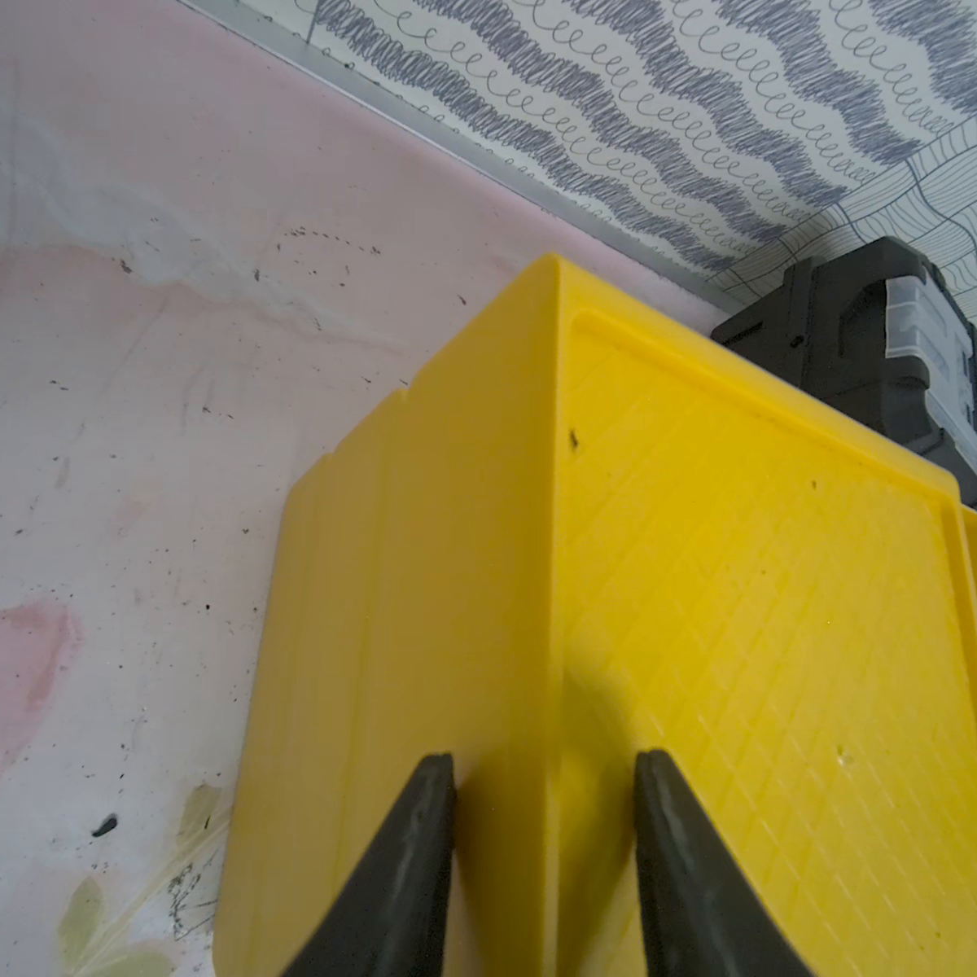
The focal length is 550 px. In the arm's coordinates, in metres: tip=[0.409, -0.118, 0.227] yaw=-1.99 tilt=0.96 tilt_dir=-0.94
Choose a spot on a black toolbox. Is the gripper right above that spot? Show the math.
Black toolbox: at (860, 330)
Going straight down, the gripper lands at: (545, 787)
Error right in the image ≈ 0.316 m
Error up in the image ≈ 0.231 m
Image right, in the arm's axes = (cos(yaw), sin(yaw)) = (cos(-1.99), sin(-1.99)) = (-0.407, -0.913)
Image up, in the arm's axes = (-sin(yaw), cos(yaw)) = (0.913, -0.407)
Move = error right · image right + error up · image up = 0.316 · (-0.407, -0.913) + 0.231 · (0.913, -0.407) = (0.082, -0.383) m
Goal = tip + move = (0.409, -0.118) + (0.082, -0.383) = (0.491, -0.501) m
Length of the move = √(0.082² + (-0.383)²) = 0.392 m
Lined up (within 0.02 m)? 0.392 ≥ 0.02, so no
